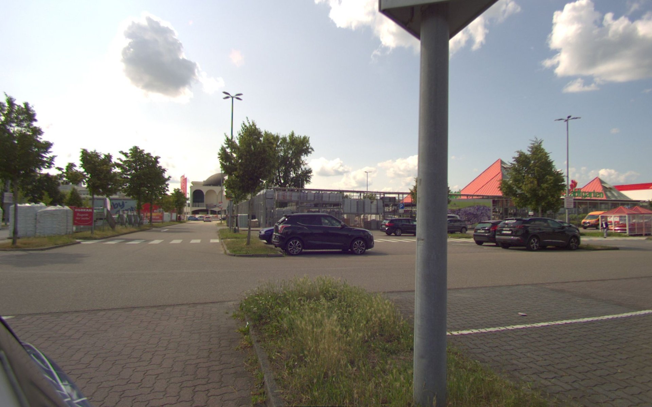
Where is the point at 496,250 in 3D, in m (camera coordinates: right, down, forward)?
(8.92, 2.37, 17.19)

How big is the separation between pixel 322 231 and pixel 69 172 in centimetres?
1677

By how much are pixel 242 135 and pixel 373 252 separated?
25.1 feet

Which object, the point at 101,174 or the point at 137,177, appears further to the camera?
the point at 137,177

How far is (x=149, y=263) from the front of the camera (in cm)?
1033

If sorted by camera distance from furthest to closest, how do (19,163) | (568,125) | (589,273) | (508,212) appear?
1. (508,212)
2. (568,125)
3. (19,163)
4. (589,273)

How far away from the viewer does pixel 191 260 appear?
11.1m

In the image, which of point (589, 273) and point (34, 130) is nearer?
point (589, 273)

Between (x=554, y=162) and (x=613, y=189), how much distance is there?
71.2m

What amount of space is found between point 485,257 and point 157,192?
125 ft

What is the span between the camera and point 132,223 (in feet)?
96.8

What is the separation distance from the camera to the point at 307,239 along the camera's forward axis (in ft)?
41.7

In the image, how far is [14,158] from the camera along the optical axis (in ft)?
40.2

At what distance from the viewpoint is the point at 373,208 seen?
4266cm

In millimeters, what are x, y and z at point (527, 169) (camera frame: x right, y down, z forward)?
(12720, -1994, 20886)

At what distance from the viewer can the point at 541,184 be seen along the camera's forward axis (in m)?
19.9

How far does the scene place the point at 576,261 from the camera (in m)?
12.0

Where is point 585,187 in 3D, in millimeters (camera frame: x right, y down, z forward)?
(58924, -3278, 75308)

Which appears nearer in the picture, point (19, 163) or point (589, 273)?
point (589, 273)

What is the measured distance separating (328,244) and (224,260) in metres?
3.87

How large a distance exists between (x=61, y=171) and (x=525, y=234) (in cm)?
2525

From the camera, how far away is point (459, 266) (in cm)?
1024

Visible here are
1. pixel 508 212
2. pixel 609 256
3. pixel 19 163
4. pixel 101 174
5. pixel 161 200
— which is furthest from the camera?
pixel 508 212
